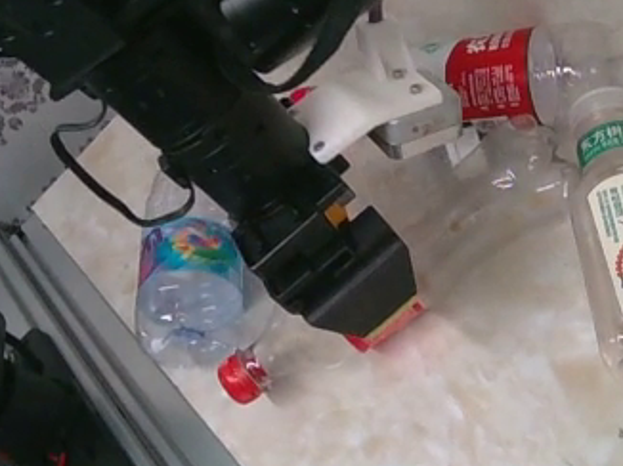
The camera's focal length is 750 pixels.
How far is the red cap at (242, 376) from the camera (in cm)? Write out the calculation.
Real size ≈ 3.0 cm
Edges: (225, 359), (260, 394)
Size in pixels = √((260 − 225)² + (394 − 359)²) = 49 px
Depth = focal length × real size / size in pixels = 750 × 3.0 / 49 = 45.9 cm
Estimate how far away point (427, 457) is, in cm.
40.9
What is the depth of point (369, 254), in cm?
34.9
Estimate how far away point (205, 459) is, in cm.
48.3
